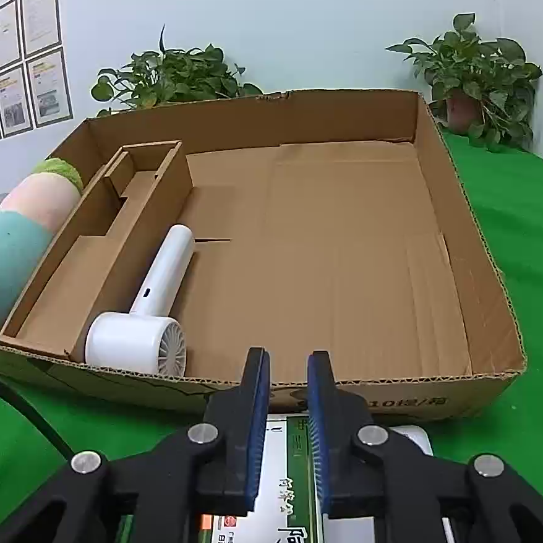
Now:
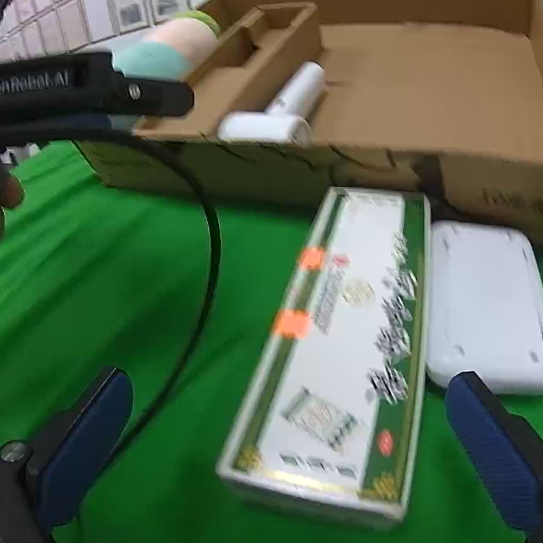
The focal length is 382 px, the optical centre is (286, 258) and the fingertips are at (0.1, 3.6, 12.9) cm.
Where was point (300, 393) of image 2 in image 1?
out of view
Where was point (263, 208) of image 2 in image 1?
[146, 414]
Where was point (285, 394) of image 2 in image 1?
out of view
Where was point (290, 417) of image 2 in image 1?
out of view
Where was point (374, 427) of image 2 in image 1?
out of view
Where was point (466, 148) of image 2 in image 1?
[351, 331]
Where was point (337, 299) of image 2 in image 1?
out of view
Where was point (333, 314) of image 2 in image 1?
out of view
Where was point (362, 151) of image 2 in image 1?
[234, 387]
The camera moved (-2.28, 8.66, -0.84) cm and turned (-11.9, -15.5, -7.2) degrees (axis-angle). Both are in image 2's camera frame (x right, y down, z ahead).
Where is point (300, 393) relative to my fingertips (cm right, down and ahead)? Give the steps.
Match in image 1: out of view, so can't triangulate
Estimated depth: about 12.9 cm
Right of the camera: about 0.5 cm
Down from the camera: about 4.8 cm
From the fingertips = (right, down, depth) - fingertips = (0.5, 4.8, 12.9) - (0.1, 3.6, 12.9) = (0.4, 1.2, 0.0) cm
Would closing now pinch that exact spot? maybe
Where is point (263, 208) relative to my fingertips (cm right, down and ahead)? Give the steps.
Match in image 1: (146, 414)
Lens distortion: too large to triangulate
Estimated depth: about 28.7 cm
Right of the camera = (x - centre x) * depth / focal length = (263 - 286) * 28.7 / 382 = -1.7 cm
Down from the camera = (y - centre y) * depth / focal length = (208 - 258) * 28.7 / 382 = -3.8 cm
From the fingertips = (right, down, depth) - fingertips = (-1.7, -3.8, 28.7) - (0.1, 3.6, 12.9) = (-1.8, -7.4, 15.8) cm
Would closing now pinch that exact spot? no
